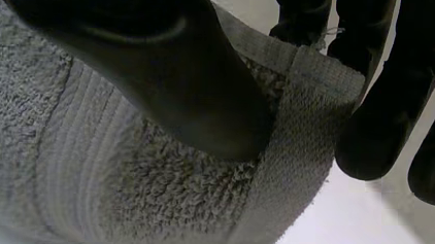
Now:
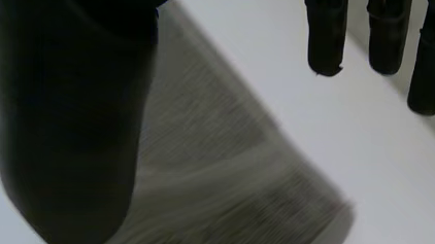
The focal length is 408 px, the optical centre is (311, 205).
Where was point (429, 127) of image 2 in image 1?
[388, 201]
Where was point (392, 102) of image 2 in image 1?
[356, 179]
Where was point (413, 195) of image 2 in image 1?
out of view
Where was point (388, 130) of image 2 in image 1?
[349, 202]
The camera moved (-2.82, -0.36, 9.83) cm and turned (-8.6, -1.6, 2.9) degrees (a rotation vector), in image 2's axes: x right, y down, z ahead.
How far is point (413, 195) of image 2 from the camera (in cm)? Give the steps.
In image 1: out of view, so can't triangulate
Depth ≈ 50.3 cm
